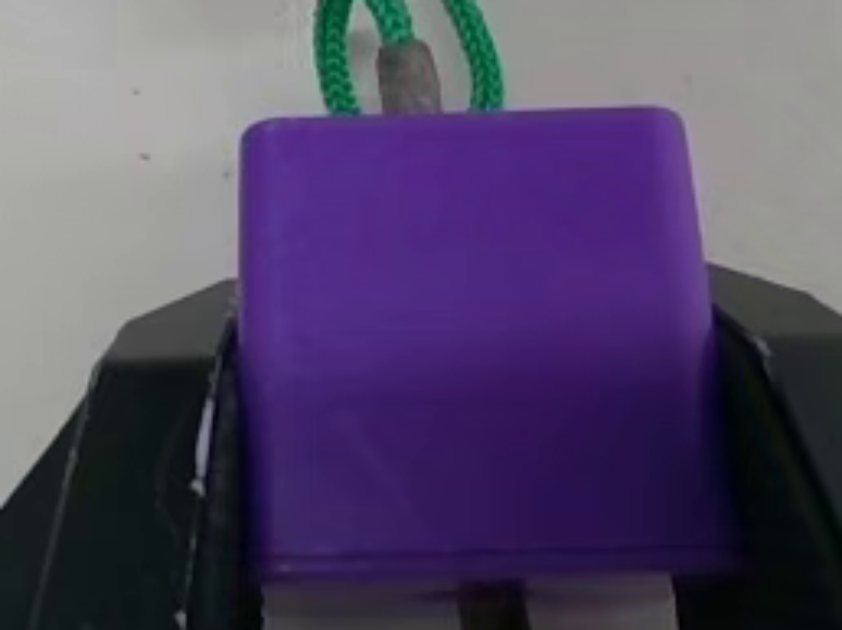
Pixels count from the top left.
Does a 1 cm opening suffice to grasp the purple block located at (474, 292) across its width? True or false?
False.
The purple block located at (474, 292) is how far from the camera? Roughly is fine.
8 cm.
